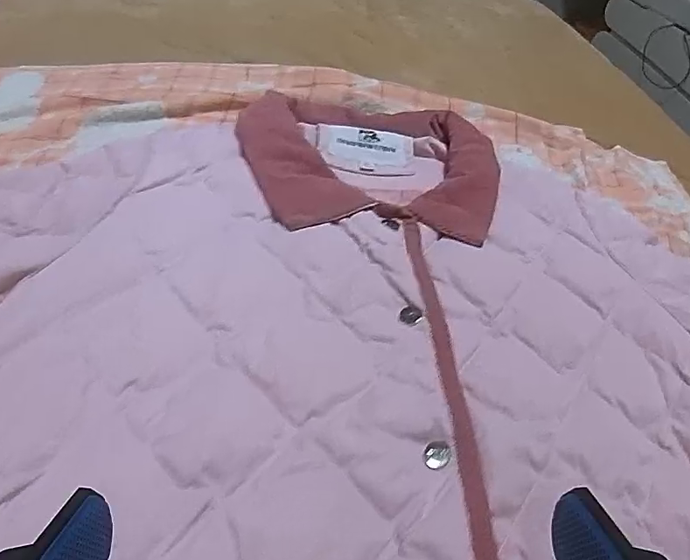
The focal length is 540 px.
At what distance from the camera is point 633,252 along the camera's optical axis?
1.436ft

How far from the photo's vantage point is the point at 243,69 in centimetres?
60.7

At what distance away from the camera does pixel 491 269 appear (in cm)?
39.3

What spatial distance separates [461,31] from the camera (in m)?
0.932

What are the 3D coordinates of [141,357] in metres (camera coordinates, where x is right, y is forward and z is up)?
(-0.110, 0.274, -0.040)

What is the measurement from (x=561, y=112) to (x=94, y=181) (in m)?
0.642

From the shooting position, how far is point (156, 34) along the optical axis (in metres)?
0.677

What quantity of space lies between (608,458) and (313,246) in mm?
238

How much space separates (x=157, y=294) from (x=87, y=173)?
147mm

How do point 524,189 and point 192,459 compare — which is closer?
point 192,459

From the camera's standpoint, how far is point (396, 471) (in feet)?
0.837

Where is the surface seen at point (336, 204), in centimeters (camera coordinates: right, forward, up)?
(-0.6, 40.5, 5.7)

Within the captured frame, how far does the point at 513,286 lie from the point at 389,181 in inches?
5.55

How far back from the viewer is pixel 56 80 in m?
0.536

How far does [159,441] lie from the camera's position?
0.240 meters

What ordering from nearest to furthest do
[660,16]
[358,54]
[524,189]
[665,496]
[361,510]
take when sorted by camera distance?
[361,510]
[665,496]
[524,189]
[358,54]
[660,16]

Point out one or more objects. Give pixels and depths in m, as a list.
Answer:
- tan bed cover (416, 10): 0.983 m

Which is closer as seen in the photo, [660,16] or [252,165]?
[252,165]
